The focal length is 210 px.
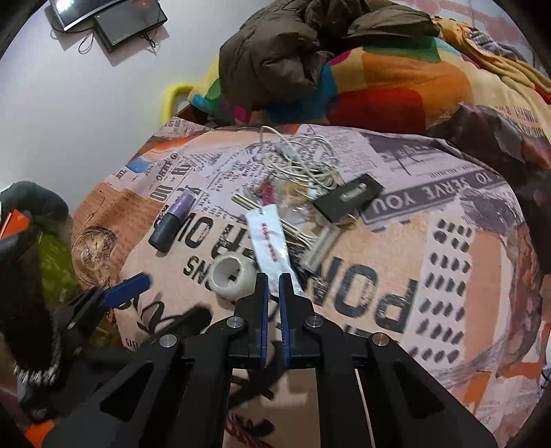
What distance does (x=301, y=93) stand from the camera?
266 mm

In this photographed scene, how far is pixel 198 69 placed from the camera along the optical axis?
105.0 centimetres

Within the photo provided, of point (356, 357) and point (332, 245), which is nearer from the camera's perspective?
point (356, 357)

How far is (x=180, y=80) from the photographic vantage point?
100.5 centimetres

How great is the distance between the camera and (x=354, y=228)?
0.169 metres

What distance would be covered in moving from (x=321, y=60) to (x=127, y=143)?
1109mm

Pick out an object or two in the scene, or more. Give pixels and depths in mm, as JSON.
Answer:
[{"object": "tube", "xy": [267, 241], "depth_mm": 175}]

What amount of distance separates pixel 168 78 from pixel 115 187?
3.315 ft

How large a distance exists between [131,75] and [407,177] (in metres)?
1.330

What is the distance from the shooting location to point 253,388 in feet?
0.409

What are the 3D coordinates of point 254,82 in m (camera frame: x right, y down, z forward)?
(-0.022, -0.222, 0.268)

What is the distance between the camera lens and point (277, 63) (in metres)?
0.233

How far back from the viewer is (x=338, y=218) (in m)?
0.154

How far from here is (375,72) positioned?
235mm

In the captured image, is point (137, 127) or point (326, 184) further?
point (137, 127)

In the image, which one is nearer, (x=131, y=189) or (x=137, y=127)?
(x=131, y=189)

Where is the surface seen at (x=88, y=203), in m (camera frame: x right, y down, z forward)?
(-0.421, -0.056, 0.361)

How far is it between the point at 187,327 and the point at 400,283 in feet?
0.483
